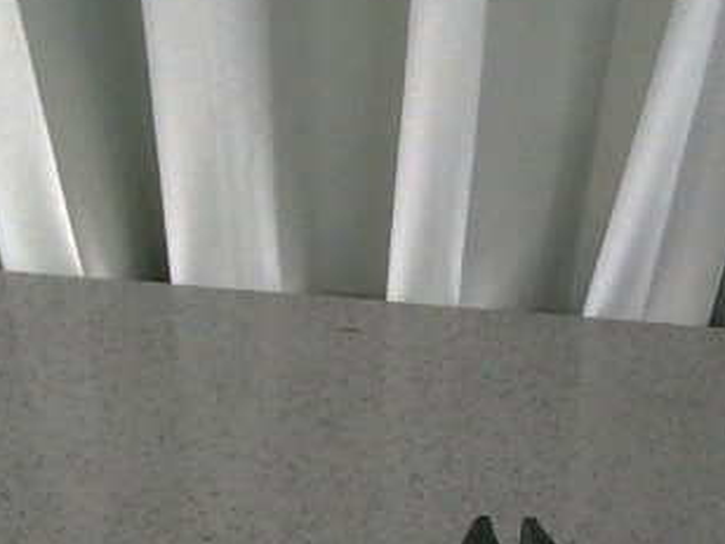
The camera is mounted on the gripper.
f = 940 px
> Any idea how far point (594, 107) is from point (533, 48)? I need it in metres.
0.067 meters
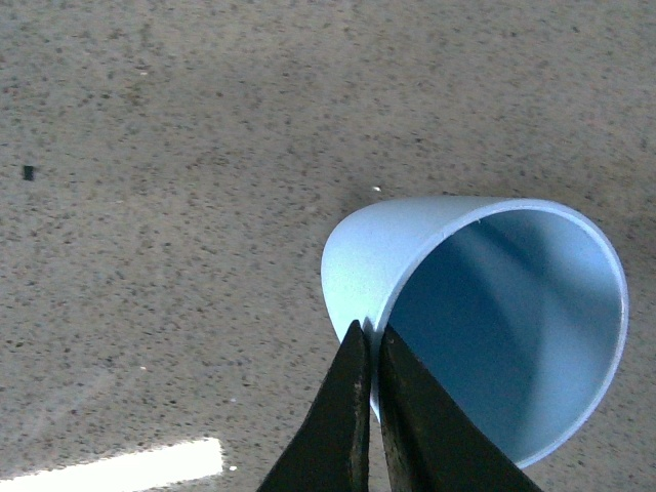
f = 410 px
> Any idea how far point (358, 438) is from point (19, 111)? I need it in metres.
0.224 meters
